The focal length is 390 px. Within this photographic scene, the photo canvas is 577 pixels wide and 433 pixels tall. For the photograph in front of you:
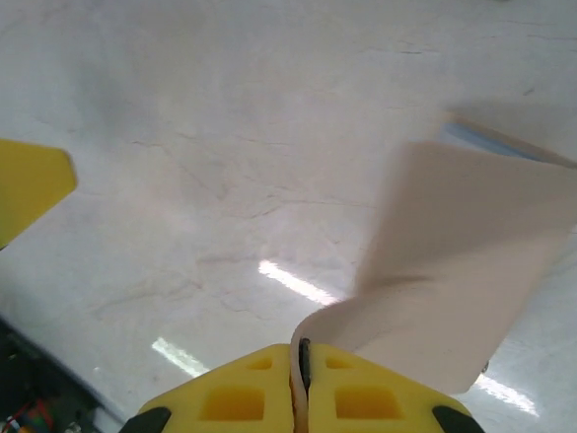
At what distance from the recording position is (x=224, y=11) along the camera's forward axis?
0.767 feet

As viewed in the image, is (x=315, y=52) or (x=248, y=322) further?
(x=248, y=322)

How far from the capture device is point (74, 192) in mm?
318

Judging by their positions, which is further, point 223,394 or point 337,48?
point 337,48

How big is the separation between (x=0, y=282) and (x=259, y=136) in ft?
1.096

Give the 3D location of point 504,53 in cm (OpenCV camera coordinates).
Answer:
(9.8, -7.4, 17.4)

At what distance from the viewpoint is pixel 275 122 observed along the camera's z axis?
23.0 cm

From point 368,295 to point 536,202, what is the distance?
0.309 ft

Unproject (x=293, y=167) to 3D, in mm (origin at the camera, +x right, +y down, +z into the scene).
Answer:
(3, -29, 229)

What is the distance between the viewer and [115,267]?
0.310 meters

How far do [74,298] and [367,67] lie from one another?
1.008ft

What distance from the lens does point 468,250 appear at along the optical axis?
188 millimetres

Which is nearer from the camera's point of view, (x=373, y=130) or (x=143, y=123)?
(x=373, y=130)

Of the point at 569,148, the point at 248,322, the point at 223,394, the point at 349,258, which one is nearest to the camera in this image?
the point at 223,394

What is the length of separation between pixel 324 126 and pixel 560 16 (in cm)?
11.5

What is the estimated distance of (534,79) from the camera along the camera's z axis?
17.0cm

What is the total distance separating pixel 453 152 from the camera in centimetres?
18.9

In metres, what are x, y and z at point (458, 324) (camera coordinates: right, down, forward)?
(0.087, 0.055, 0.196)

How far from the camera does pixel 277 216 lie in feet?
0.782

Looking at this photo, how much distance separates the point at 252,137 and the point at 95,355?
0.812ft

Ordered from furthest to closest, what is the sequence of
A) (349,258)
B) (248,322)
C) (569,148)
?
(248,322), (349,258), (569,148)

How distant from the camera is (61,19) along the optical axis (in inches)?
11.64

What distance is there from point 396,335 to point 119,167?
22.7cm
